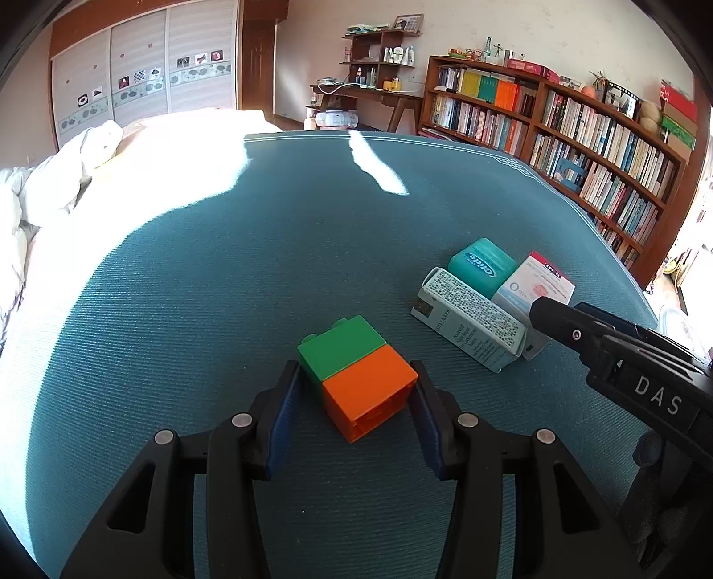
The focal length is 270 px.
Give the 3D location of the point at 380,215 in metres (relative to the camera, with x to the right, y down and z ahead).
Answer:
(0.024, -0.070, 0.224)

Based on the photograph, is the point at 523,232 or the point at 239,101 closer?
the point at 523,232

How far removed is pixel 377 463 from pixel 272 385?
0.06 metres

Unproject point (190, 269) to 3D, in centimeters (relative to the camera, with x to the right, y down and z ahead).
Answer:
(-11.3, -2.0, 16.7)

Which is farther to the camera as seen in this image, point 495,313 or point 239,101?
point 239,101

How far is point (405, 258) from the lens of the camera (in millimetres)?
188

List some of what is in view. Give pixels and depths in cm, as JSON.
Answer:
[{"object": "block", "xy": [359, 374], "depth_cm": 9.6}]

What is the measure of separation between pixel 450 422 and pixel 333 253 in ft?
0.45

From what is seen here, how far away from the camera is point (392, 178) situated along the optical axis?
0.28 metres

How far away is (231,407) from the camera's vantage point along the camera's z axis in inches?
4.34

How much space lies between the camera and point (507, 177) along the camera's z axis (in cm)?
35.2

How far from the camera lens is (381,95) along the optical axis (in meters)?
1.40

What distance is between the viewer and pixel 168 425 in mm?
98

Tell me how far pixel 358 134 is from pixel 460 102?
1.46 meters

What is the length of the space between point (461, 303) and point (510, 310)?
1.44 inches

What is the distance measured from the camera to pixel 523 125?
3.357 feet

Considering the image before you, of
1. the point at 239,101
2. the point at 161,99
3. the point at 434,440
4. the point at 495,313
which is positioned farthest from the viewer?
the point at 239,101

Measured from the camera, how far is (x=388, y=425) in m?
0.11
